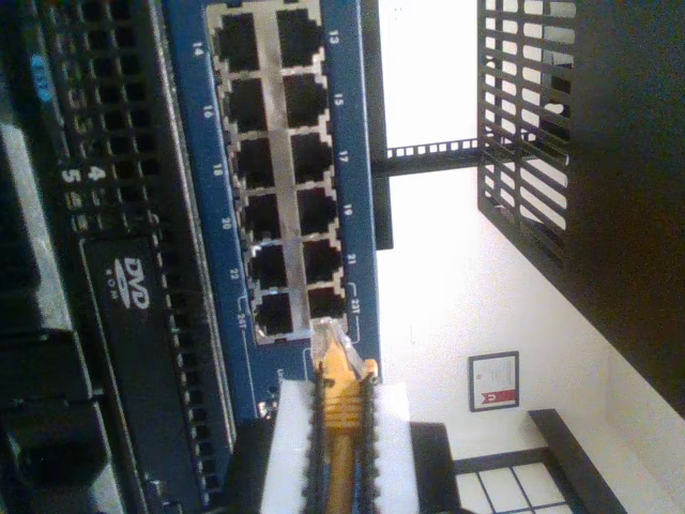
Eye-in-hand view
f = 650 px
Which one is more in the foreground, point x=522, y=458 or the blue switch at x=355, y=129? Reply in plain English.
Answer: The closer one is the blue switch at x=355, y=129.
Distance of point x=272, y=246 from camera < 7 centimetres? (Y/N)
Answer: N.
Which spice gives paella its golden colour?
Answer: Saffron
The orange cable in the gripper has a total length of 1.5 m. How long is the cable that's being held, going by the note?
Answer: According to the note, the cable is 1.5 m long in total.
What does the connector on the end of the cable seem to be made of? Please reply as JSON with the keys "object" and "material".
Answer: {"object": "cable connector", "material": "clear plastic"}
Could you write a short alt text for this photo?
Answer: A gripper brings an orange network cable up to a blue panel of Ethernet ports in a rack, with a white wall behind.
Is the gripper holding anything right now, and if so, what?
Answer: Yes, it is holding an orange network cable with a clear plug on its end.
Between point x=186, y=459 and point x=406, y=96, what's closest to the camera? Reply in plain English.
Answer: That's point x=186, y=459.
